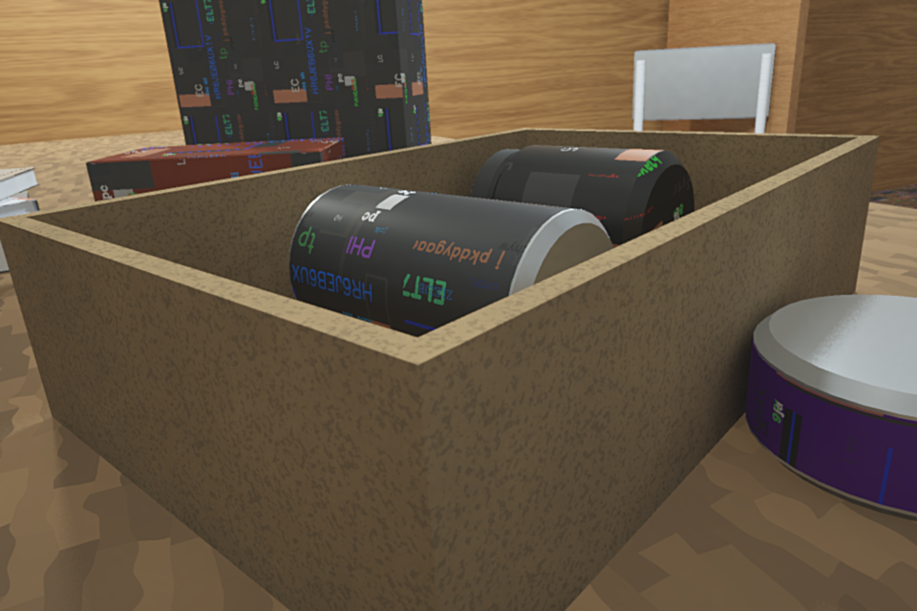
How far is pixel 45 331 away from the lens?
221mm

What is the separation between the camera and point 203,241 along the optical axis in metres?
0.27

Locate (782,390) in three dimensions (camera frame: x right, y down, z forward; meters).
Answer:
(0.090, 0.024, 0.185)

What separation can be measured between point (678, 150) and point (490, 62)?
8.534 feet

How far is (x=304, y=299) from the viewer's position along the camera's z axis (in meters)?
0.28

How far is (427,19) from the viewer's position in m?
2.63

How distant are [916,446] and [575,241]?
0.349 feet

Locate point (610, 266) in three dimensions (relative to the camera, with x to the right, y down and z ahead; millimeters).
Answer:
(31, -8, 136)

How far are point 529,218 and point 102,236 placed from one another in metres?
0.15

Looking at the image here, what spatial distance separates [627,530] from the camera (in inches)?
6.54

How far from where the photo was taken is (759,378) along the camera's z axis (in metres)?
0.20

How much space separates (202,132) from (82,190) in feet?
1.36

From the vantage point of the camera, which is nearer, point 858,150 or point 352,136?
point 858,150

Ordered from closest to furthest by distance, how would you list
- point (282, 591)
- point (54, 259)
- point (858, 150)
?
point (282, 591), point (54, 259), point (858, 150)

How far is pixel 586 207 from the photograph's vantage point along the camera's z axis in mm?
309

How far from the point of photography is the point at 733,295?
19.3 centimetres

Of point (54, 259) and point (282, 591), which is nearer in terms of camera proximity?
point (282, 591)

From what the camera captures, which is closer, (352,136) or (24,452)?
(24,452)

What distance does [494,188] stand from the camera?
351mm

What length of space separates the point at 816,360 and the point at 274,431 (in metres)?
0.14

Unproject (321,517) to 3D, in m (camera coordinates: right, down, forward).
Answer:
(-0.027, 0.041, 0.129)

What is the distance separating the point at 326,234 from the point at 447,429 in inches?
6.77

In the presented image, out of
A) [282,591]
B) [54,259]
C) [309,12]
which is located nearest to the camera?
[282,591]
